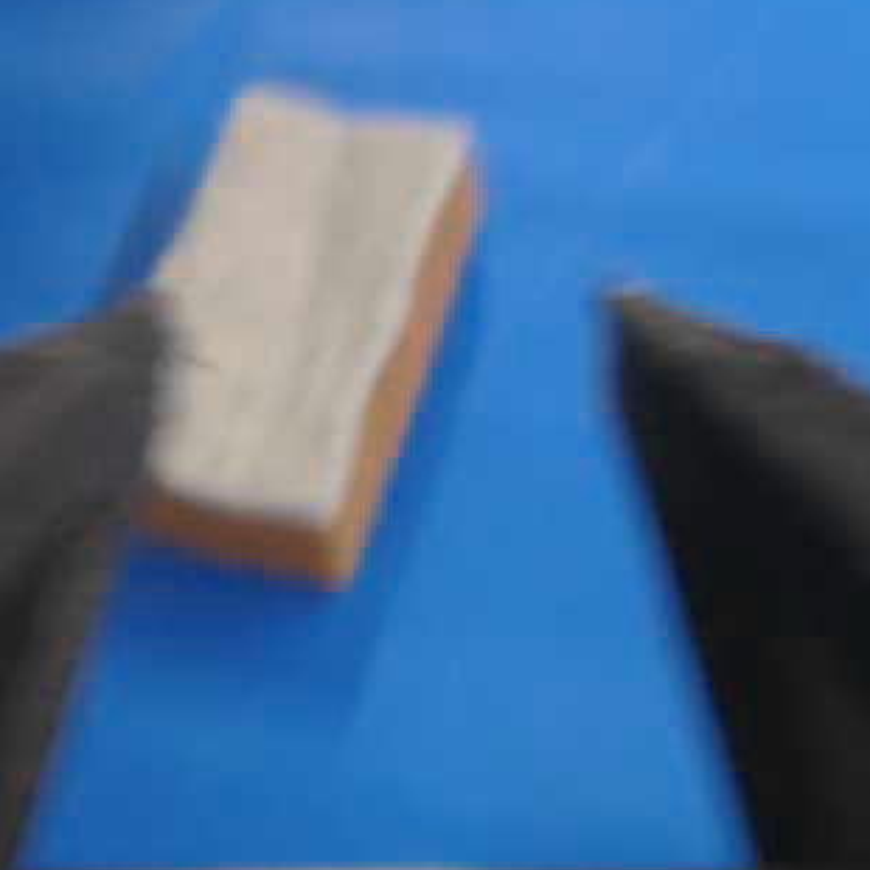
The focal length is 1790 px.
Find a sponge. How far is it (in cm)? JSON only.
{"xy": [312, 329], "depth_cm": 35.0}
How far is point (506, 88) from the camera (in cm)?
45.1
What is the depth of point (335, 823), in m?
0.324
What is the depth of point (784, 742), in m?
0.127
